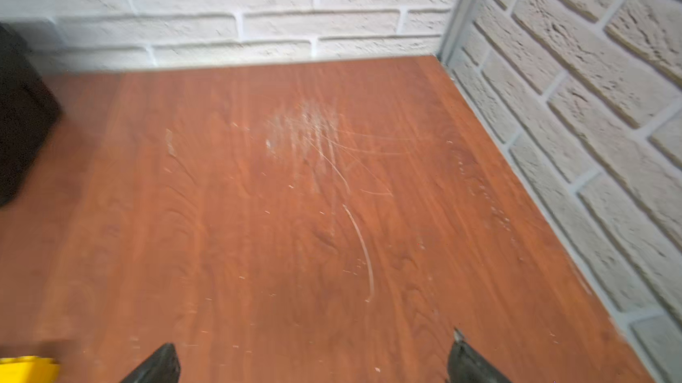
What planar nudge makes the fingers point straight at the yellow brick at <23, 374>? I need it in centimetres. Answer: 25.0 to the left, 13.2 down
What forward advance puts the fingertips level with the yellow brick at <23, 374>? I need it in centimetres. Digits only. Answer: 8.1
